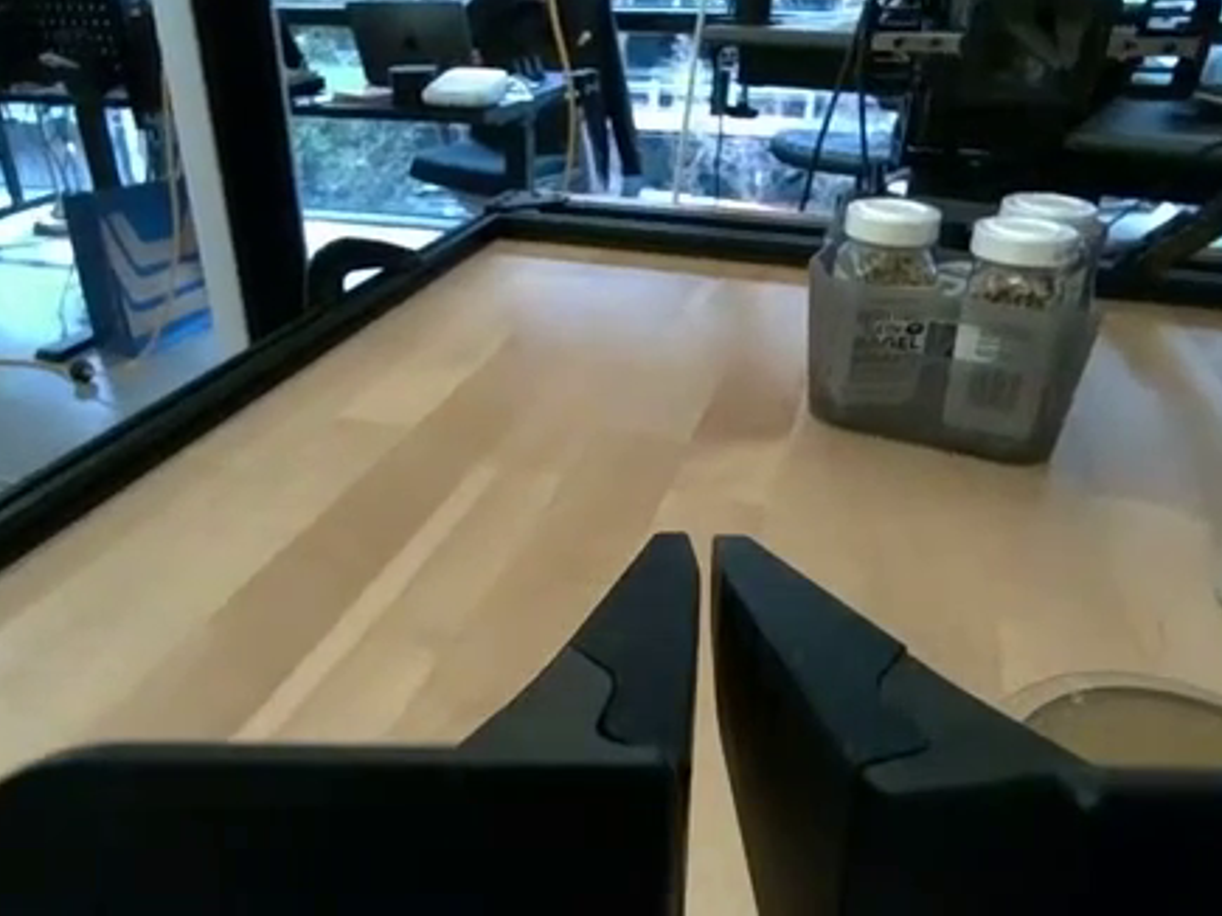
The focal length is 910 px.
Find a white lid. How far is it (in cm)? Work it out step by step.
Position in the image: (886, 223)
Edge pixels: (844, 221), (939, 221)
Size in pixels = 939 − 844 = 95 px
True size ≈ 4.4 cm
Depth = focal length × true size / size in pixels = 910 × 4.4 / 95 = 42.1 cm
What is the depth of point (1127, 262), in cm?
65.1
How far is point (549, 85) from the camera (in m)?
2.293
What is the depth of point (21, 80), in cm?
220.8
